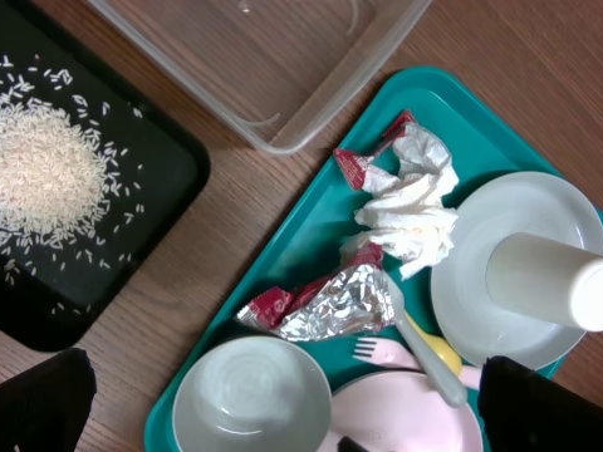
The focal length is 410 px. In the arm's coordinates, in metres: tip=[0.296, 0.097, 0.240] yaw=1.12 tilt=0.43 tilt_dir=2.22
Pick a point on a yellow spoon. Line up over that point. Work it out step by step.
Yellow spoon: at (439, 344)
Going straight down, the gripper lands at: (225, 244)
Error right in the picture ≈ 0.185 m
Error up in the picture ≈ -0.090 m
Picture right, in the arm's axes = (cos(yaw), sin(yaw)) = (cos(1.12), sin(1.12)) = (0.436, 0.900)
Picture up, in the arm's axes = (-sin(yaw), cos(yaw)) = (-0.900, 0.436)
Move = error right × picture right + error up × picture up = 0.185 × (0.436, 0.900) + (-0.090) × (-0.900, 0.436) = (0.162, 0.127) m
New position = tip + move = (0.296, 0.097) + (0.162, 0.127) = (0.458, 0.224) m
Length of the move = √(0.162² + 0.127²) = 0.206 m
Lined up to begin with (within 0.02 m)? 0.206 ≥ 0.02, so no
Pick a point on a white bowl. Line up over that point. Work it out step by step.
White bowl: at (254, 391)
Going straight down, the gripper lands at: (225, 244)
Error right in the picture ≈ 0.023 m
Error up in the picture ≈ -0.126 m
Picture right, in the arm's axes = (cos(yaw), sin(yaw)) = (cos(1.12), sin(1.12)) = (0.436, 0.900)
Picture up, in the arm's axes = (-sin(yaw), cos(yaw)) = (-0.900, 0.436)
Move = error right × picture right + error up × picture up = 0.023 × (0.436, 0.900) + (-0.126) × (-0.900, 0.436) = (0.123, -0.034) m
New position = tip + move = (0.296, 0.097) + (0.123, -0.034) = (0.419, 0.063) m
Length of the move = √(0.123² + (-0.034)²) = 0.128 m
Lined up to begin with (within 0.02 m)? 0.128 ≥ 0.02, so no
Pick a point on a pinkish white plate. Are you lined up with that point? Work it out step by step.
Pinkish white plate: at (391, 413)
Going straight down, the gripper lands at: (225, 244)
Error right in the picture ≈ 0.149 m
Error up in the picture ≈ -0.159 m
Picture right, in the arm's axes = (cos(yaw), sin(yaw)) = (cos(1.12), sin(1.12)) = (0.436, 0.900)
Picture up, in the arm's axes = (-sin(yaw), cos(yaw)) = (-0.900, 0.436)
Move = error right × picture right + error up × picture up = 0.149 × (0.436, 0.900) + (-0.159) × (-0.900, 0.436) = (0.208, 0.065) m
New position = tip + move = (0.296, 0.097) + (0.208, 0.065) = (0.504, 0.162) m
Length of the move = √(0.208² + 0.065²) = 0.218 m
Lined up (within 0.02 m)? 0.218 ≥ 0.02, so no
